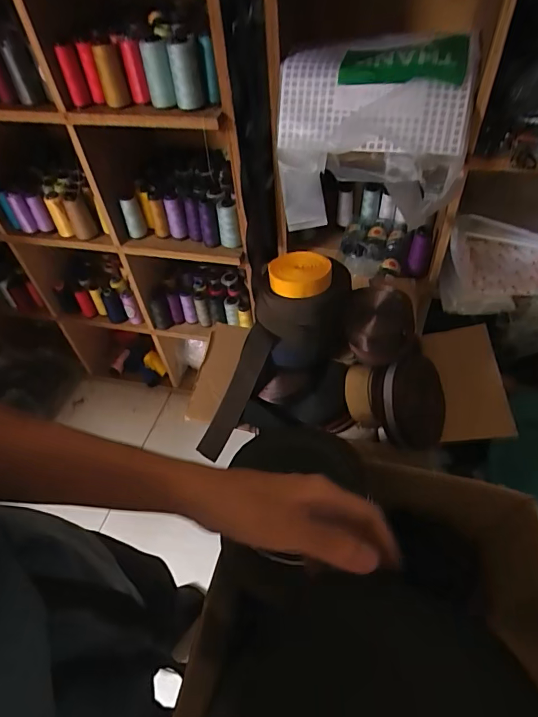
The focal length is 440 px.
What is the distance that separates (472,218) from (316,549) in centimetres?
91.7

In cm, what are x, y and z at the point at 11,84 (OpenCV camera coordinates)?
(-50.1, -53.4, 86.6)

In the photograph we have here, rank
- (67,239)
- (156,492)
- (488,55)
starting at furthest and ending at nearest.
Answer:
1. (67,239)
2. (488,55)
3. (156,492)

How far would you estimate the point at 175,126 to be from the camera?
838 mm

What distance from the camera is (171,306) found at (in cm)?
129.9

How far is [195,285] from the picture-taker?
130.6cm

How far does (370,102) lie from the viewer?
0.69 m

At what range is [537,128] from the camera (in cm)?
70.9

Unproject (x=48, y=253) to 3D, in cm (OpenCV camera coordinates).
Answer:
(-67.5, -32.1, 135.8)

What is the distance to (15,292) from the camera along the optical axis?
4.719ft

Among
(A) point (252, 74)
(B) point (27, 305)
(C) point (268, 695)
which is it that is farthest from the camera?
(B) point (27, 305)

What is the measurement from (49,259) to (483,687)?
1.43m

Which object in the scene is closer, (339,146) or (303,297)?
(303,297)

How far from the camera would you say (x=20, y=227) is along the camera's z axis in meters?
1.15

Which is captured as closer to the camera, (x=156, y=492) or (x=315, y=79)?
(x=156, y=492)

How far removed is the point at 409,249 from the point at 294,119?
38.7 centimetres

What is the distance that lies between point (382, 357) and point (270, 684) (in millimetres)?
457

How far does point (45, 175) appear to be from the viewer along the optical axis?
3.703 feet

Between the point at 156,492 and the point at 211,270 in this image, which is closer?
the point at 156,492

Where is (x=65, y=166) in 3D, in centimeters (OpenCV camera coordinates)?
(-51.6, -48.8, 112.7)

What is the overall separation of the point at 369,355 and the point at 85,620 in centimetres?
45.4

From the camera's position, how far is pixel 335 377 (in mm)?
687

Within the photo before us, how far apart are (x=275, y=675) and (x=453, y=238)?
0.78 m
